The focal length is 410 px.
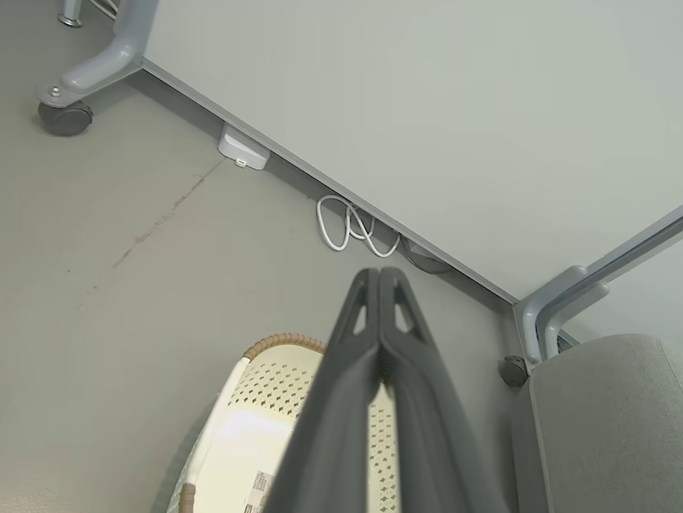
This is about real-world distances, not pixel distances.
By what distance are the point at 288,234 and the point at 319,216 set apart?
0.098 meters

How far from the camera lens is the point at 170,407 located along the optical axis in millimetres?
496

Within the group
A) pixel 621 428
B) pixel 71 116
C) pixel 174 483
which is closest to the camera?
pixel 174 483

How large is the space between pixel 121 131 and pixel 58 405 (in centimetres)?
45.2

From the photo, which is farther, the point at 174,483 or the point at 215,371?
the point at 215,371

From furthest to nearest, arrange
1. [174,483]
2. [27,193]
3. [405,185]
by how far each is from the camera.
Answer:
[405,185] > [27,193] > [174,483]

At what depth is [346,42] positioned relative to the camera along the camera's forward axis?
2.083 ft

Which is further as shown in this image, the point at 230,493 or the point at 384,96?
the point at 384,96

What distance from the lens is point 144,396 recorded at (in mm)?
489

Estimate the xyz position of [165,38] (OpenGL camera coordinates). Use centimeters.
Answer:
(-28.8, 36.1, -69.6)

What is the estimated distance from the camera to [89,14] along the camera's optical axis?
2.791 ft

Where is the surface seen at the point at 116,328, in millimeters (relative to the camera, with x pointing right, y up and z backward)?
(-268, -87, -520)

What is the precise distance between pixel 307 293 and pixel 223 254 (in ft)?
0.490

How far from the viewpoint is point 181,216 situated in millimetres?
668

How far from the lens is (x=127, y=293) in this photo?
55.2 centimetres

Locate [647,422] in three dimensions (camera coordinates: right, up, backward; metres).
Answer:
(0.394, -0.216, -0.474)

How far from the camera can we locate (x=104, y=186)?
24.71 inches

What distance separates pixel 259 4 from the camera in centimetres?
62.9

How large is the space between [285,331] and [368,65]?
442 millimetres

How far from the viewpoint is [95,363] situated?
486mm

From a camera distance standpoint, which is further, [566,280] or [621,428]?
[566,280]

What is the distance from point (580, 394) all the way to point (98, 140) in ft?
2.777

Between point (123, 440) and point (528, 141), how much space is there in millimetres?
716
